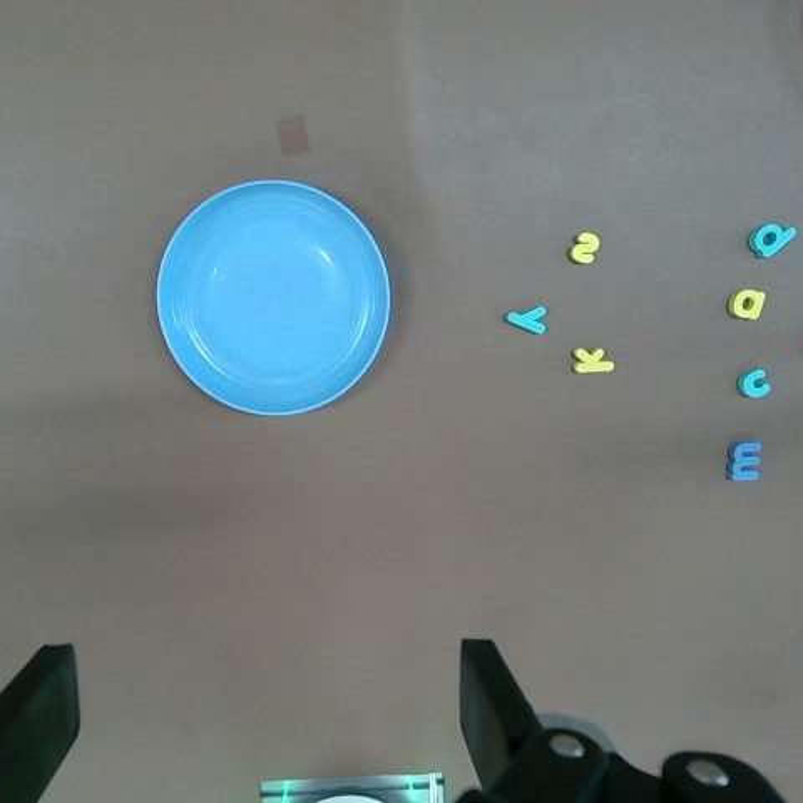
Is the separation between the blue plate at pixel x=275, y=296 and the tool tip below 1000 mm? Return a boolean.
Answer:
true
